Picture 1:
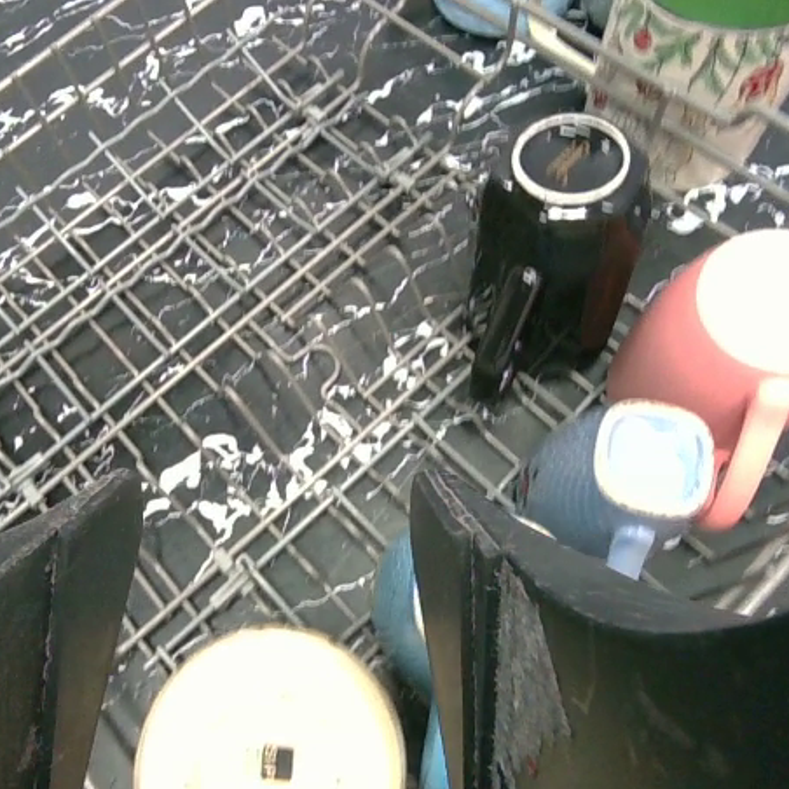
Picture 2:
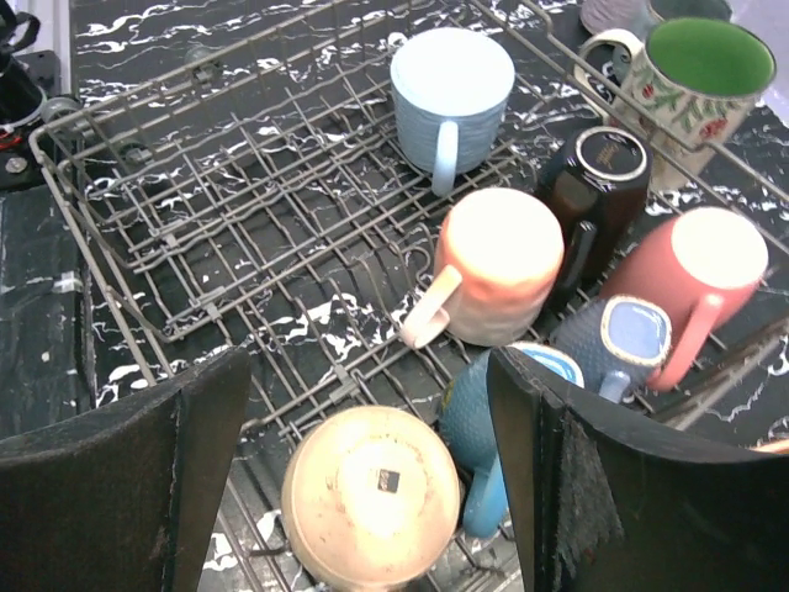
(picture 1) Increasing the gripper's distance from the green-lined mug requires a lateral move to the left.
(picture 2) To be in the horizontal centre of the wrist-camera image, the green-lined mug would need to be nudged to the left.
